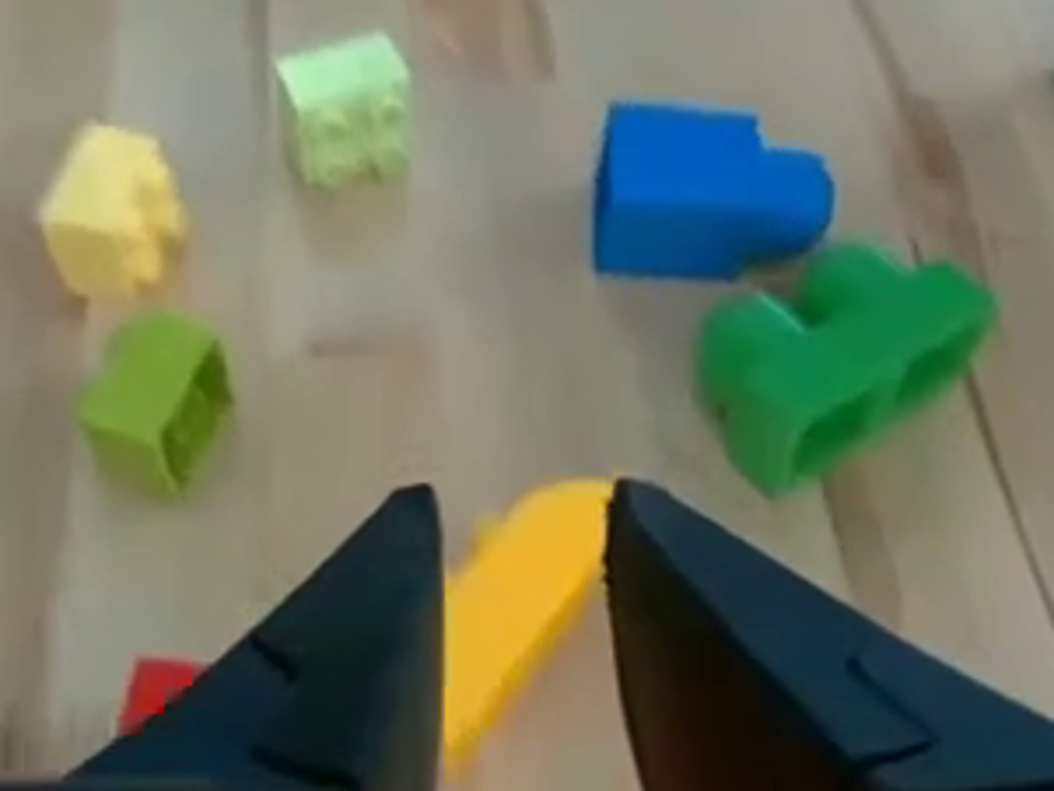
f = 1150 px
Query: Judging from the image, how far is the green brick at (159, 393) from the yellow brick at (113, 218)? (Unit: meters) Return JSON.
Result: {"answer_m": 0.051}
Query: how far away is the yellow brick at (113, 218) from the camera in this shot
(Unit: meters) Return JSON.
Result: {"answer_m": 0.272}
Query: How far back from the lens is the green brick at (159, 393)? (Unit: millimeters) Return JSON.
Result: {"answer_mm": 247}
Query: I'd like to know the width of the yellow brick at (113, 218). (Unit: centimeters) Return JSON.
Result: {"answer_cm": 3.5}
